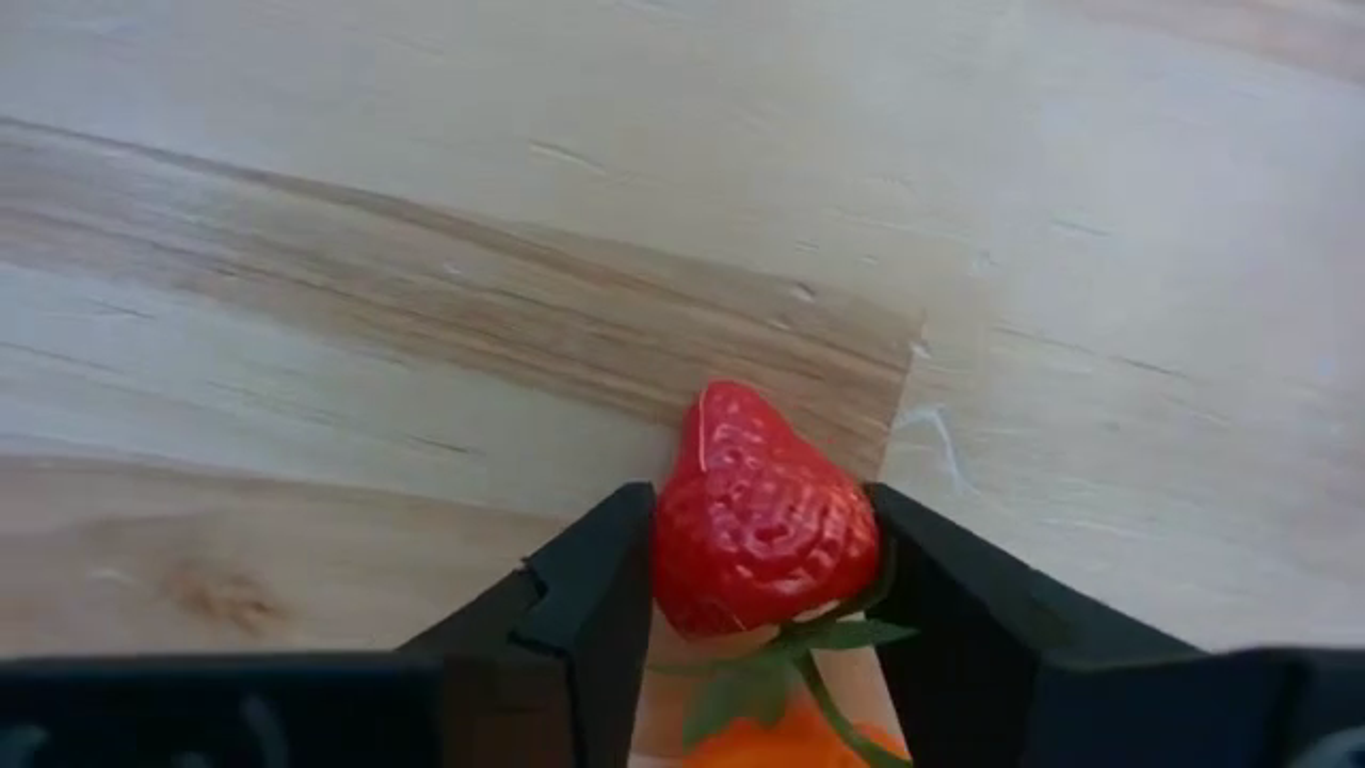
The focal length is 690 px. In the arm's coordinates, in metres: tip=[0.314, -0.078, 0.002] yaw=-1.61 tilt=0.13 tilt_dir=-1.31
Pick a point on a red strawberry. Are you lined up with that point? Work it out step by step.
Red strawberry: at (764, 525)
Where the gripper would land: (752, 510)
Gap right in the picture: about -0.002 m
Gap up in the picture: about 0.008 m (measured in the arm's xy plane; from this camera angle, the point appears below the landing spot)
Picture right, in the arm's axes = (cos(yaw), sin(yaw)) = (cos(-1.61), sin(-1.61)) = (-0.039, -0.999)
Picture up, in the arm's axes = (-sin(yaw), cos(yaw)) = (0.999, -0.039)
Move = gap right * picture right + gap up * picture up = -0.002 * (-0.039, -0.999) + 0.008 * (0.999, -0.039) = (0.008, 0.002) m
New position = tip + move = (0.314, -0.078) + (0.008, 0.002) = (0.322, -0.076) m
Length of the move = sqrt(0.008^2 + 0.002^2) = 0.008 m
Lined up (within 0.02 m)? 0.008 < 0.02, so yes
